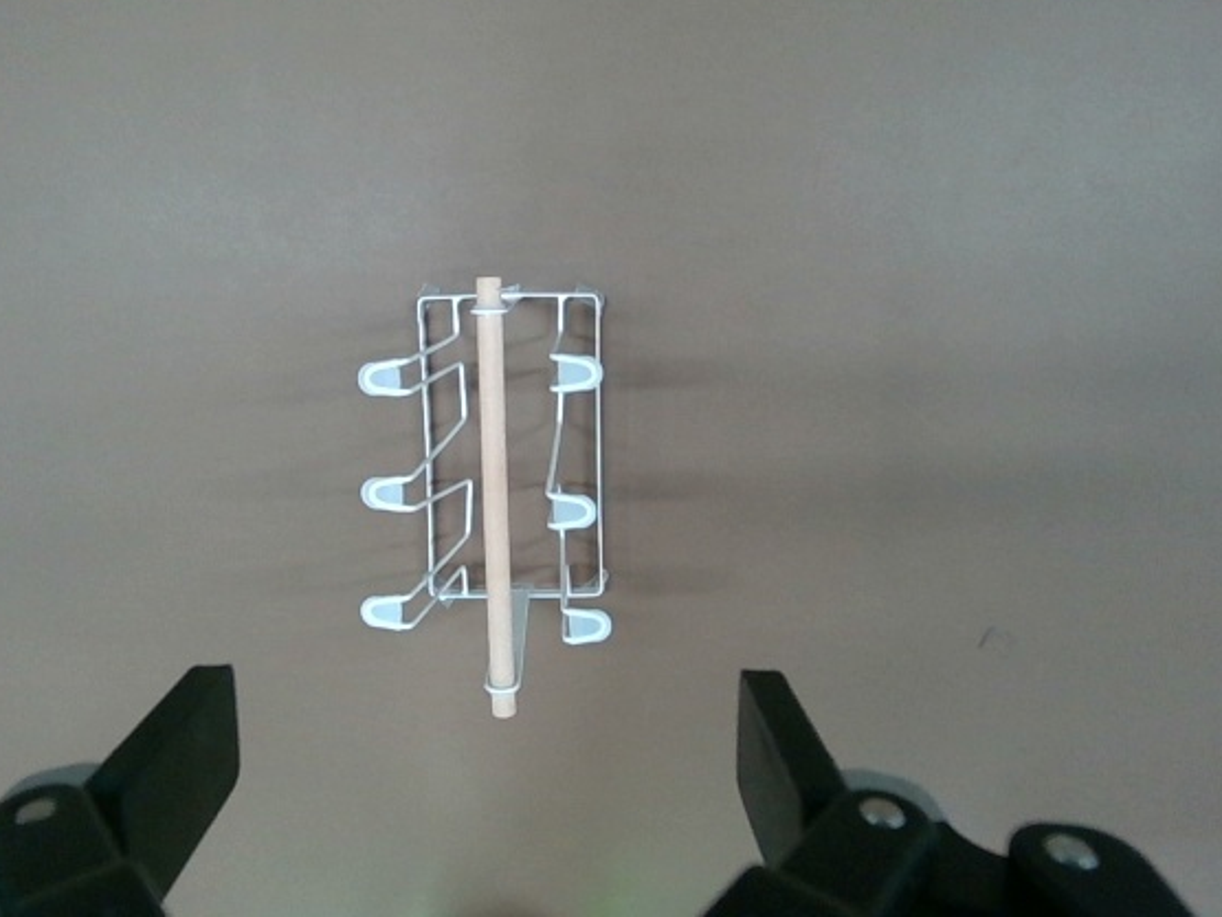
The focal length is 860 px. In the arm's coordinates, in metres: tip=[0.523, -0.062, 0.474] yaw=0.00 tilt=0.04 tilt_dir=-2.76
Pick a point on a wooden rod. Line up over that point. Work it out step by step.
Wooden rod: at (486, 289)
Spot straight below the gripper: (551, 416)
Offset right in the picture ≈ -0.028 m
Offset up in the picture ≈ 0.091 m
Picture right, in the arm's axes = (cos(yaw), sin(yaw)) = (cos(0.00), sin(0.00)) = (1.000, 0.000)
Picture up, in the arm's axes = (-sin(yaw), cos(yaw)) = (0.000, 1.000)
Move = offset right × picture right + offset up × picture up = -0.028 × (1.000, 0.000) + 0.091 × (0.000, 1.000) = (-0.028, 0.091) m
New position = tip + move = (0.523, -0.062) + (-0.028, 0.091) = (0.495, 0.029) m
Distance to move = √((-0.028)² + 0.091²) = 0.095 m
Lined up before moving (within 0.02 m)? 0.095 ≥ 0.02, so no
